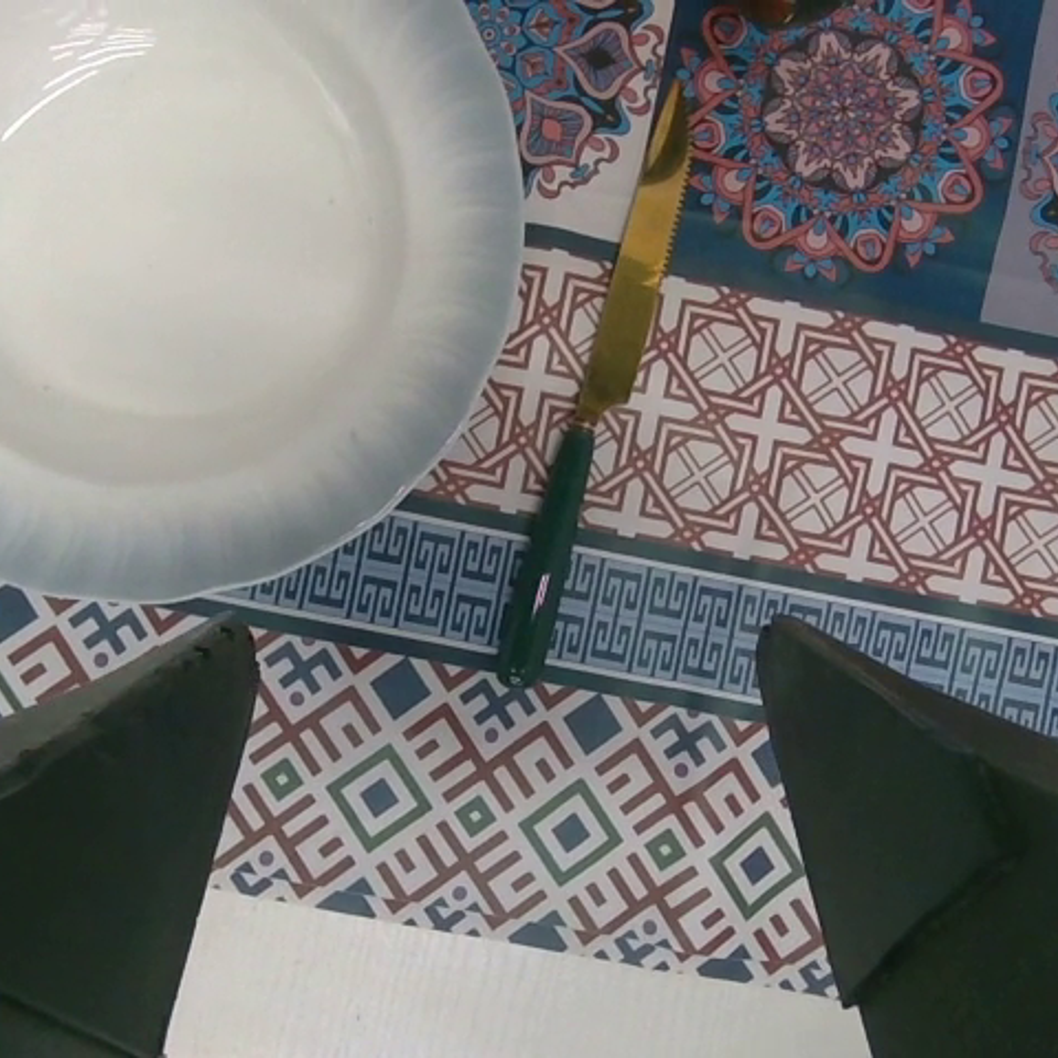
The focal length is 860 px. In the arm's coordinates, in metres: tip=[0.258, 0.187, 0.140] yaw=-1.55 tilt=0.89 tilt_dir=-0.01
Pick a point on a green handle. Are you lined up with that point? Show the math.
Green handle: pixel (530, 622)
Going straight down, the gripper lands at: (497, 595)
Offset right in the image ≈ 0.010 m
Offset up in the image ≈ -0.008 m
Image right, in the arm's axes = (cos(yaw), sin(yaw)) = (cos(-1.55), sin(-1.55)) = (0.021, -1.000)
Image up, in the arm's axes = (-sin(yaw), cos(yaw)) = (1.000, 0.021)
Move = offset right × image right + offset up × image up = 0.010 × (0.021, -1.000) + (-0.008) × (1.000, 0.021) = (-0.008, -0.010) m
Target = tip + move = (0.258, 0.187) + (-0.008, -0.010) = (0.250, 0.177) m
Distance to move = √((-0.008)² + (-0.010)²) = 0.013 m
Lined up (within 0.02 m)? 0.013 < 0.02, so yes
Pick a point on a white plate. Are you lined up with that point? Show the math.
White plate: pixel (164, 265)
Going straight down, the gripper lands at: (497, 595)
Offset right in the image ≈ -0.101 m
Offset up in the image ≈ 0.099 m
Image right, in the arm's axes = (cos(yaw), sin(yaw)) = (cos(-1.55), sin(-1.55)) = (0.021, -1.000)
Image up, in the arm's axes = (-sin(yaw), cos(yaw)) = (1.000, 0.021)
Move = offset right × image right + offset up × image up = -0.101 × (0.021, -1.000) + 0.099 × (1.000, 0.021) = (0.097, 0.103) m
Target = tip + move = (0.258, 0.187) + (0.097, 0.103) = (0.355, 0.290) m
Distance to move = √(0.097² + 0.103²) = 0.141 m
Lined up (within 0.02 m)? 0.141 ≥ 0.02, so no
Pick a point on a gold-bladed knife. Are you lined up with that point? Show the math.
Gold-bladed knife: pixel (633, 303)
Going straight down, the gripper lands at: (497, 595)
Offset right in the image ≈ 0.042 m
Offset up in the image ≈ 0.092 m
Image right, in the arm's axes = (cos(yaw), sin(yaw)) = (cos(-1.55), sin(-1.55)) = (0.021, -1.000)
Image up, in the arm's axes = (-sin(yaw), cos(yaw)) = (1.000, 0.021)
Move = offset right × image right + offset up × image up = 0.042 × (0.021, -1.000) + 0.092 × (1.000, 0.021) = (0.093, -0.040) m
Target = tip + move = (0.258, 0.187) + (0.093, -0.040) = (0.351, 0.147) m
Distance to move = √(0.093² + (-0.040)²) = 0.101 m
Lined up (within 0.02 m)? 0.101 ≥ 0.02, so no
